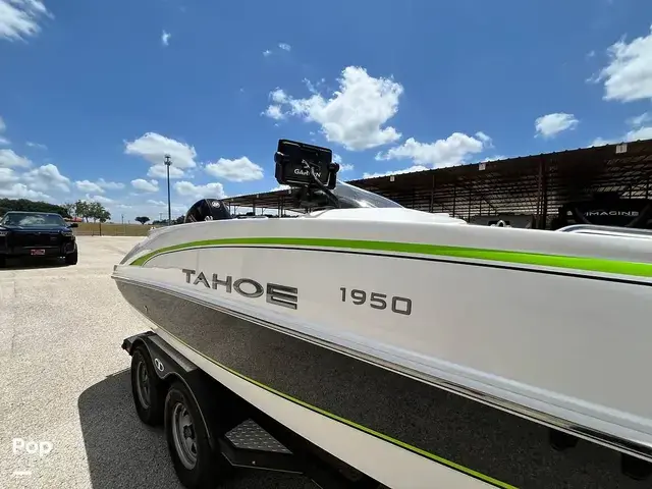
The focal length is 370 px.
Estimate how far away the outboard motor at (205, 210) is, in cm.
290.4
